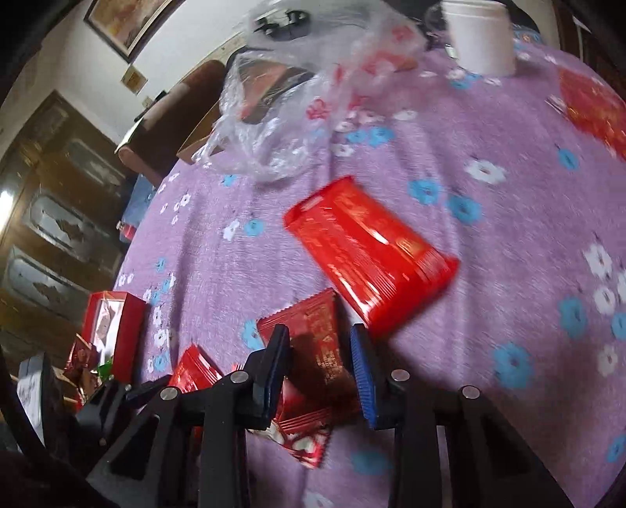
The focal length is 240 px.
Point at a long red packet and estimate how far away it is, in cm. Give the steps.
Pixel: (367, 250)
Endpoints: (330, 280), (402, 221)
Apparent span = √((402 − 330)² + (280 − 221)²) = 93 px
True span ≈ 5.2 cm
Depth = focal length × true span ÷ apparent span = 240 × 5.2 ÷ 93 = 13.4 cm
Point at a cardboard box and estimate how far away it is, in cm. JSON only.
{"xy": [195, 136], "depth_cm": 38.5}
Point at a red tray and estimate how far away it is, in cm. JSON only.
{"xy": [125, 332], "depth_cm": 20.8}
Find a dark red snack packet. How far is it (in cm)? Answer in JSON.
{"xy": [317, 351], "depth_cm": 11.0}
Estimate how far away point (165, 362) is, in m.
0.19
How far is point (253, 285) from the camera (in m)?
0.18
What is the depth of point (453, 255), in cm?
11.9
